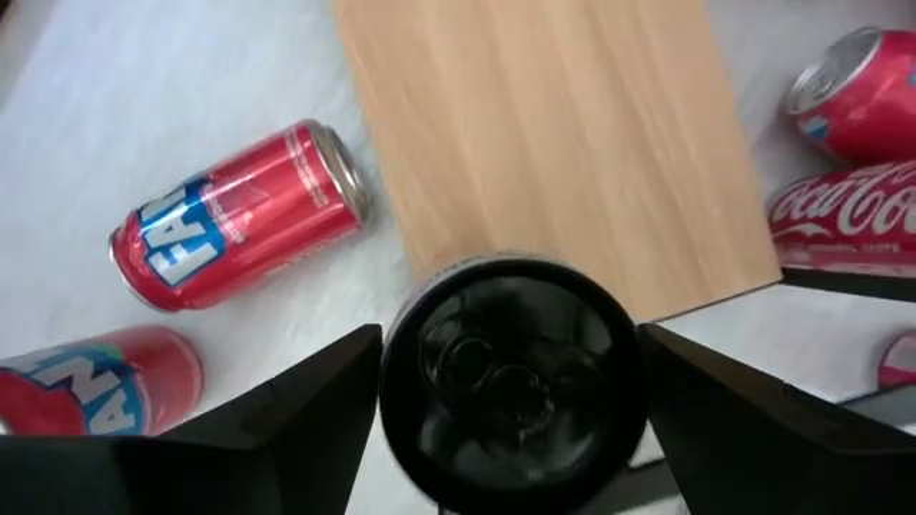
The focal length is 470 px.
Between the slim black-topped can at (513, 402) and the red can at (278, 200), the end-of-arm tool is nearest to the slim black-topped can.
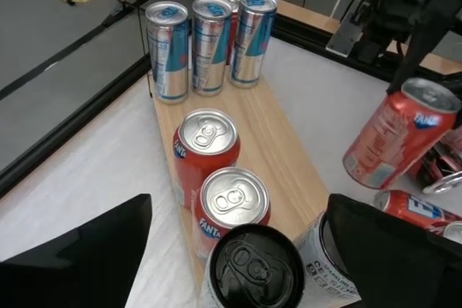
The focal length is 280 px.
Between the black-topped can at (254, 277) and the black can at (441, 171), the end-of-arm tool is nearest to the black-topped can.
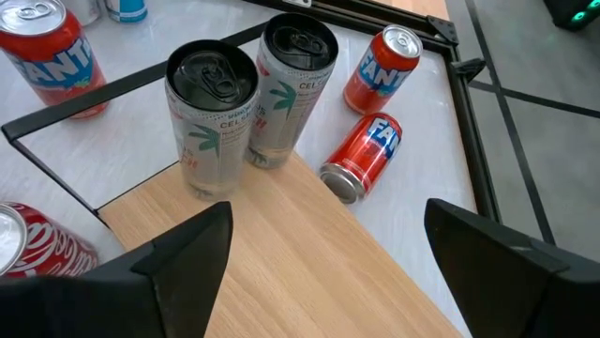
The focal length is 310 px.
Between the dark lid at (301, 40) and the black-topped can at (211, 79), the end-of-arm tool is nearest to the black-topped can.
